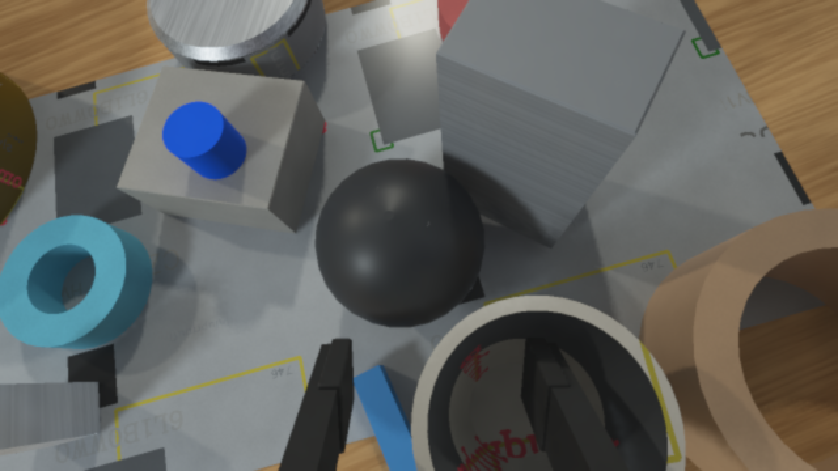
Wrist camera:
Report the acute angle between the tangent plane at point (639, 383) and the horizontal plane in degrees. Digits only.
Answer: 84
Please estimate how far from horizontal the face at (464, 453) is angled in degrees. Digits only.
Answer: 78
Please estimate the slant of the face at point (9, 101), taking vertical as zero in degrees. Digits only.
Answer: 1
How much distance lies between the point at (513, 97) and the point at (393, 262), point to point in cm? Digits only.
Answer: 6.3
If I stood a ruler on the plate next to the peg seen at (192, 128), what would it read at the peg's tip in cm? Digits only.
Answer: 2.1
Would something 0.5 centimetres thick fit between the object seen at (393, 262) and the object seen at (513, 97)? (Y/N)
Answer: N
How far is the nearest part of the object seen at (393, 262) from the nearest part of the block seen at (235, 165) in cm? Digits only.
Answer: 2.4
